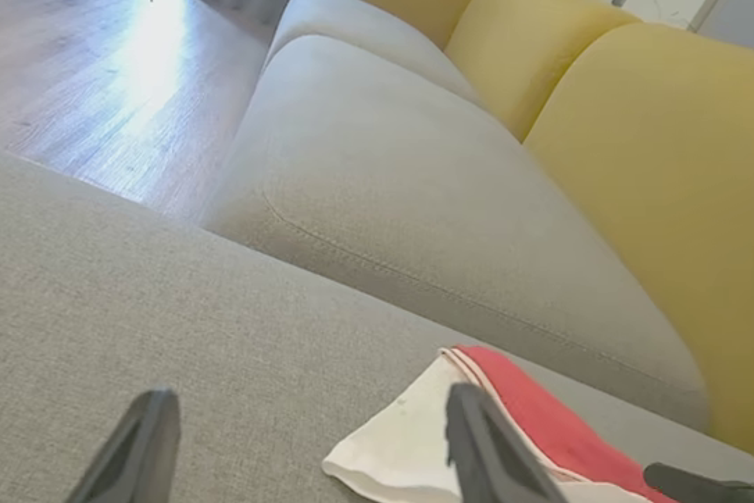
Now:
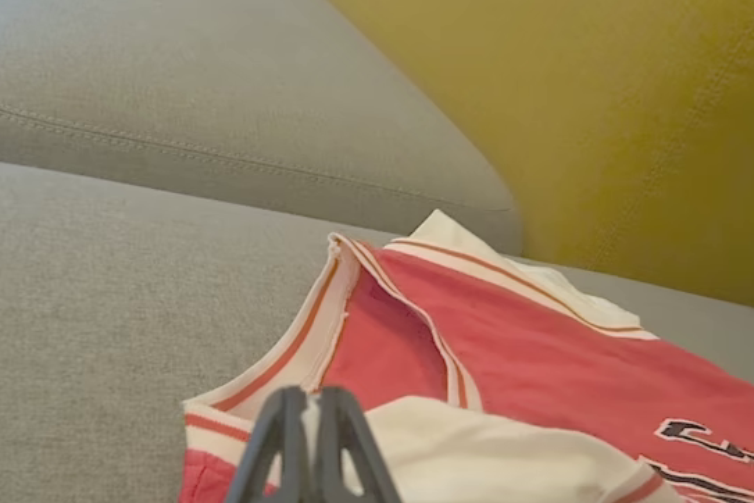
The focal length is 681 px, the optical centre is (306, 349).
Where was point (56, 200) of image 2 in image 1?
[364, 311]
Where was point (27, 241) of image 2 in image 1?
[354, 338]
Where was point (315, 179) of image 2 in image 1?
[531, 330]
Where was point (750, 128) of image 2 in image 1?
out of view
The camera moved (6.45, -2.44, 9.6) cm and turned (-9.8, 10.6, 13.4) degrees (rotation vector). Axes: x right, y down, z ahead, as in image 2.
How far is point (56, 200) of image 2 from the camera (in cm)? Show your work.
Match in image 1: (364, 311)
Lens distortion: small
Corrected for the turn = (364, 311) rotated by (9.8, -10.6, -13.4) degrees = (214, 194)
Parallax in x = 214 - 56 = 158 px
Pixels from centre = 214 - 306 = -92 px
Depth = (focal length * move right - pixels from centre * move ahead) / parallax = (681 * 6.45 - (-92) * 9.6) / 158 = (4392.45 - (-883.2)) / 158 = 5275.65 / 158 = 33.4 cm
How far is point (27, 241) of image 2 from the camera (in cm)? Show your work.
Match in image 1: (354, 338)
Lens distortion: small
Corrected for the turn = (354, 338) rotated by (9.8, -10.6, -13.4) degrees = (210, 224)
Parallax in x = 210 - 27 = 183 px
Pixels from centre = 210 - 306 = -96 px
Depth = (focal length * move right - pixels from centre * move ahead) / parallax = (681 * 6.45 - (-96) * 9.6) / 183 = (4392.45 - (-921.6)) / 183 = 5314.05 / 183 = 29.0 cm
